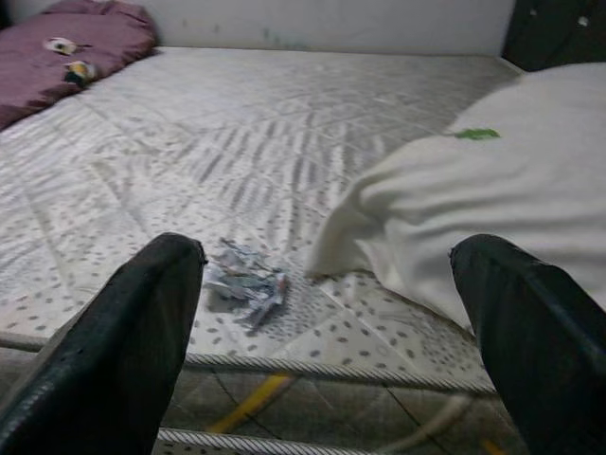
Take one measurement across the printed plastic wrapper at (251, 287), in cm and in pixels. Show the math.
Real size ≈ 7.7 cm
Edge pixels: (218, 255), (273, 309)
Size in the image = √((273 − 218)² + (309 − 255)²) = 77 px
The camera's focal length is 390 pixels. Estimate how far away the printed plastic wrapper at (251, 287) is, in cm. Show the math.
Depth = focal length × real size ÷ size in the image = 390 × 7.7 ÷ 77 = 39.0 cm
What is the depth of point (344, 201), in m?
0.376
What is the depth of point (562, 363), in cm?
6.4
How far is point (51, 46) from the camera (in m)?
1.204
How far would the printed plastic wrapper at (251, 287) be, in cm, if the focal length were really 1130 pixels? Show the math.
Depth = focal length × real size ÷ size in the image = 1130 × 7.7 ÷ 77 = 113.0 cm
